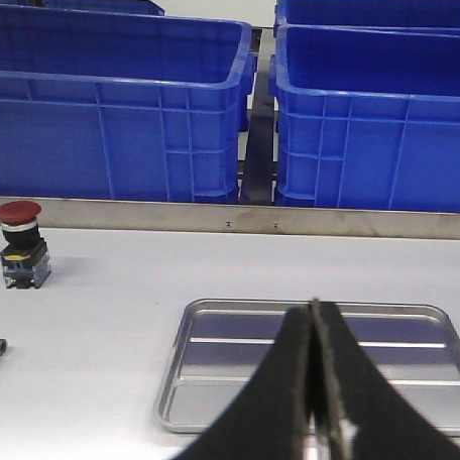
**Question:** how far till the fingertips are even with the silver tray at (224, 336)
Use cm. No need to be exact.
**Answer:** 26

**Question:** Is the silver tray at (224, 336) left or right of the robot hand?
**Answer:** left

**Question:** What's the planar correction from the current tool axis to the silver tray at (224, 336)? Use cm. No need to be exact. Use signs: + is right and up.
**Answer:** -7, -18

